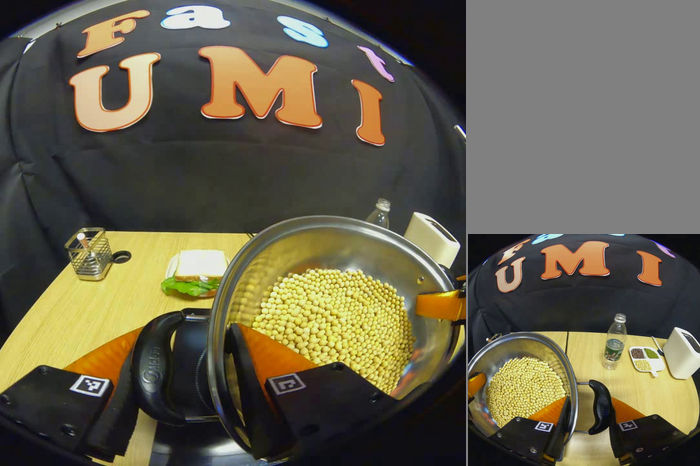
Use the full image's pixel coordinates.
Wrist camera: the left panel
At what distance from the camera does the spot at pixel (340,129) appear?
46.4 cm
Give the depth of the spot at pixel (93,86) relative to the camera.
33.2 cm
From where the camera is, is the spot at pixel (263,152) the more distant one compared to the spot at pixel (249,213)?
no
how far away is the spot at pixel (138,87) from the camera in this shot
36.9 cm
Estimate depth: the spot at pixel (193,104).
42.5 cm
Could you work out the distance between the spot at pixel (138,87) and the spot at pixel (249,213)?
53.1 cm
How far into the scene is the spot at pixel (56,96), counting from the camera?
31.2 cm
